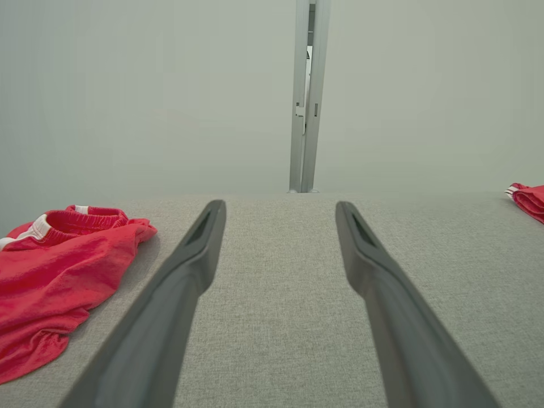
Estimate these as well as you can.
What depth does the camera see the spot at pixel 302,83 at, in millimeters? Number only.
741
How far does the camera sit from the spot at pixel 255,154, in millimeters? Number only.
818
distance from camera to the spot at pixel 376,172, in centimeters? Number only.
87.6
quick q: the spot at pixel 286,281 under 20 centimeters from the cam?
no
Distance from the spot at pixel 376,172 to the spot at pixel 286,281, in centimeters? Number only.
67.3
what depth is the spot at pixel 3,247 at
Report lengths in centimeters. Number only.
27.6
